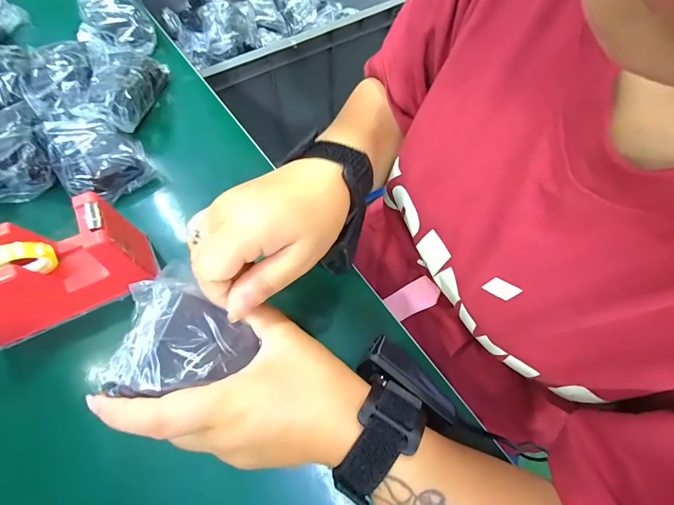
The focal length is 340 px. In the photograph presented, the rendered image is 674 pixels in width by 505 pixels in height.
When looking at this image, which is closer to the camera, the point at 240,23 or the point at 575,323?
the point at 575,323

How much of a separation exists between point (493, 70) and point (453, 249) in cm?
10.8

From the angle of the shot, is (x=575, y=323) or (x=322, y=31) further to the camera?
(x=322, y=31)

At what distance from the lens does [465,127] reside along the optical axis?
0.683ft

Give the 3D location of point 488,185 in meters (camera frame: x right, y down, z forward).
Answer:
(0.089, -0.039, 0.202)

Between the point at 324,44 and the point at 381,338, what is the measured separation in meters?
0.572

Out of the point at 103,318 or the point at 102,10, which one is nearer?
the point at 103,318

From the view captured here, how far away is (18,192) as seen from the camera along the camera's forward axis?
0.325 meters

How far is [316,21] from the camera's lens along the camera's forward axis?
2.561 feet

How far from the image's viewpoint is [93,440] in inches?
19.75

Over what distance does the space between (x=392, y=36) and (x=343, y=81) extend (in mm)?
460

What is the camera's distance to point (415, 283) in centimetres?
35.7

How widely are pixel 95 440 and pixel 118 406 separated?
0.462 metres

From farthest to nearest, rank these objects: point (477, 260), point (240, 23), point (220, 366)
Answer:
1. point (240, 23)
2. point (477, 260)
3. point (220, 366)

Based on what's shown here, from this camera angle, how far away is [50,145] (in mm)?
321

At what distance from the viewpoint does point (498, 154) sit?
0.192 metres

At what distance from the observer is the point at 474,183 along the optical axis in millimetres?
210

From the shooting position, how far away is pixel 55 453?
0.487 m

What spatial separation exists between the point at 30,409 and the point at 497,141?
0.708 m

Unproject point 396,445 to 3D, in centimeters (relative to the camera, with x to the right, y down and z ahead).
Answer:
(3.0, 9.8, 17.6)

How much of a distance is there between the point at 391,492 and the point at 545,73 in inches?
8.71

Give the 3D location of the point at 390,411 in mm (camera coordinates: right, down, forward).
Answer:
(29, 86, 186)

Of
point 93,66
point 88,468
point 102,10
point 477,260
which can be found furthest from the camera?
point 88,468
